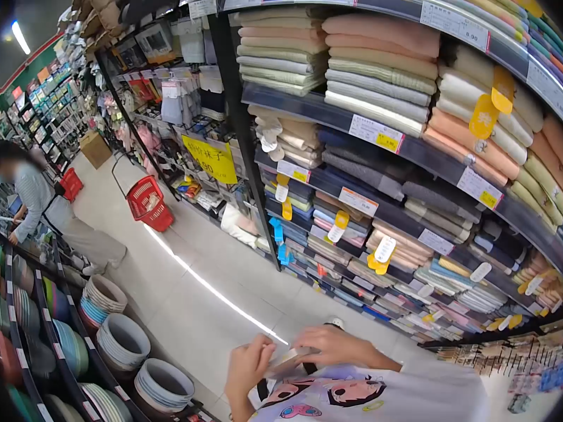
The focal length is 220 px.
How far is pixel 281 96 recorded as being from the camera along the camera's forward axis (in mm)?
402

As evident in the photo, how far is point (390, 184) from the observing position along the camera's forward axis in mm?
403

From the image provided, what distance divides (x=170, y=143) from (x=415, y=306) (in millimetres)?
1762

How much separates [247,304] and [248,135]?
6.405ft

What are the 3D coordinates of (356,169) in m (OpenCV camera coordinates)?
(0.156, -0.088, 0.431)

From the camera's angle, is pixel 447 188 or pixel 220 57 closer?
pixel 447 188

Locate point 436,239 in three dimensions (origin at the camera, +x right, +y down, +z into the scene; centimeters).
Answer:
(36.3, 6.6, 41.2)

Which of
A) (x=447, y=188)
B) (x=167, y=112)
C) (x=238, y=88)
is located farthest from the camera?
(x=167, y=112)

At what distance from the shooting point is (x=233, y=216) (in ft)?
4.590

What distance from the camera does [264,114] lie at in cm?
48.9

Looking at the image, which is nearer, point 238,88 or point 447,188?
point 447,188

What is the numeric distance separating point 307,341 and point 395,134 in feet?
1.261

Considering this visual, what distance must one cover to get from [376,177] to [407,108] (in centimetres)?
16.4

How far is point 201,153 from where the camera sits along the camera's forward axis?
0.883 metres

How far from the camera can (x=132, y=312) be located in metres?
1.216

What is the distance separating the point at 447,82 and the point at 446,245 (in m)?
0.372

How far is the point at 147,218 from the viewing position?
1.471m

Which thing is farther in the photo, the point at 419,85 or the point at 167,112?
the point at 167,112

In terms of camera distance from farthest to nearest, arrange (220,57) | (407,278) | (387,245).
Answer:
(407,278)
(387,245)
(220,57)

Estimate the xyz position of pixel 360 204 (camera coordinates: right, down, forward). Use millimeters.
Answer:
(188, -17, 492)

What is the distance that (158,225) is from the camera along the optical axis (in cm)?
162.6

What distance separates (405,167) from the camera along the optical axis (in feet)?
1.210

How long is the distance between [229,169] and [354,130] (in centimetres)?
63.3
